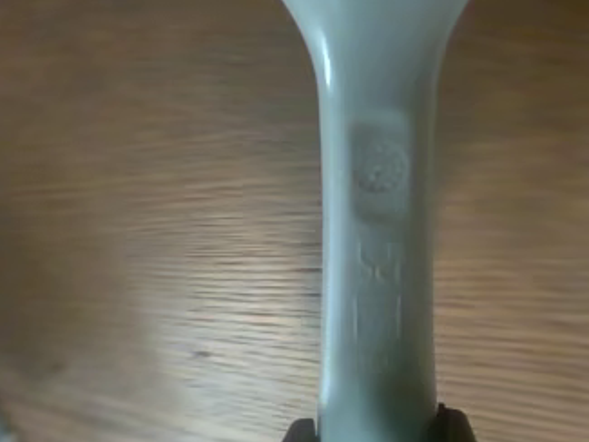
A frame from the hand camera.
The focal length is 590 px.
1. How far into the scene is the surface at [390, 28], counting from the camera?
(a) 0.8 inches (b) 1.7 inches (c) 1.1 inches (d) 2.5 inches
(d) 2.5 inches
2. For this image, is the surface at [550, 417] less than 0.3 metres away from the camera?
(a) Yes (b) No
(a) Yes
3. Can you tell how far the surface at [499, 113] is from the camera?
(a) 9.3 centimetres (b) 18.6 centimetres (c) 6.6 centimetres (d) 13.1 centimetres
(a) 9.3 centimetres
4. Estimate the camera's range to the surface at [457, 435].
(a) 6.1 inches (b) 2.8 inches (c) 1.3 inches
(b) 2.8 inches
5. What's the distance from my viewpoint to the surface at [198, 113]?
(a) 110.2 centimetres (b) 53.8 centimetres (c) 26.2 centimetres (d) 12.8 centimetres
(d) 12.8 centimetres
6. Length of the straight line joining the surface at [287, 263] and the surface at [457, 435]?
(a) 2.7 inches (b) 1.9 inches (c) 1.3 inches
(a) 2.7 inches
